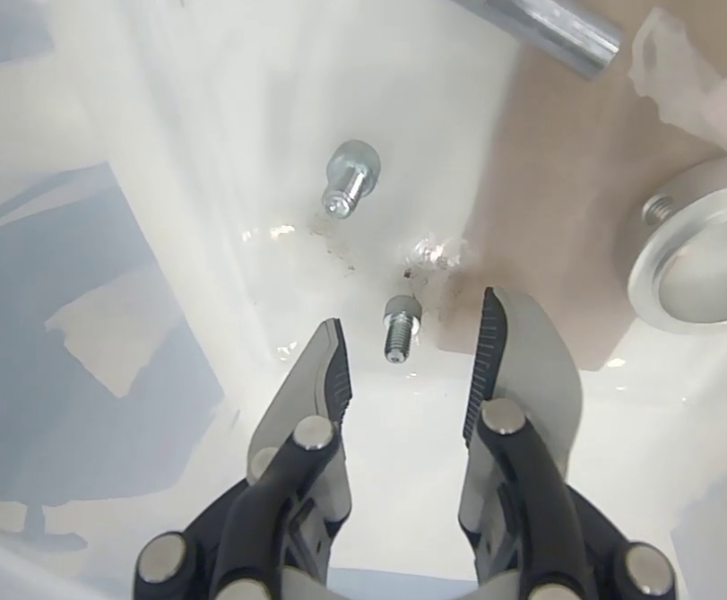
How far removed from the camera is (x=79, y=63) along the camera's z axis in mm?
99

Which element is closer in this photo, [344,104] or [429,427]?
[344,104]

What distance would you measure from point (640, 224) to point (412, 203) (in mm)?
59

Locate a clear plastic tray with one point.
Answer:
[32,549]

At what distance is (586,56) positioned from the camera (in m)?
0.075

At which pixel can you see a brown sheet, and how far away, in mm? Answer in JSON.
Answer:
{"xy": [550, 166], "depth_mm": 103}

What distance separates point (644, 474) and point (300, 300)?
0.194m

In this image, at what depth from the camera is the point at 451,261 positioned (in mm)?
126

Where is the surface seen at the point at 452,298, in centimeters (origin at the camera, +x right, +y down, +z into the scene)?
(3.0, -0.1, 13.6)

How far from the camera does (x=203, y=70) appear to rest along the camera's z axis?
98 mm

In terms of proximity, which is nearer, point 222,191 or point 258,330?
point 222,191

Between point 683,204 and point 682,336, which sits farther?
point 682,336

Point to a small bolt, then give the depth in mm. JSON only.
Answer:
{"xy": [400, 325], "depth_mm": 134}

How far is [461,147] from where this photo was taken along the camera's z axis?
102 mm

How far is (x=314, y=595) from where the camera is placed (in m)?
0.060

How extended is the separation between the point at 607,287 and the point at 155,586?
0.434ft

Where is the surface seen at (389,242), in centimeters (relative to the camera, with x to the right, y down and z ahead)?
(0.9, -1.7, 12.3)

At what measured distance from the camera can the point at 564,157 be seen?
0.101m

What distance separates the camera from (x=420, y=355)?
158 millimetres

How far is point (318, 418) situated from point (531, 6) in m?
0.084
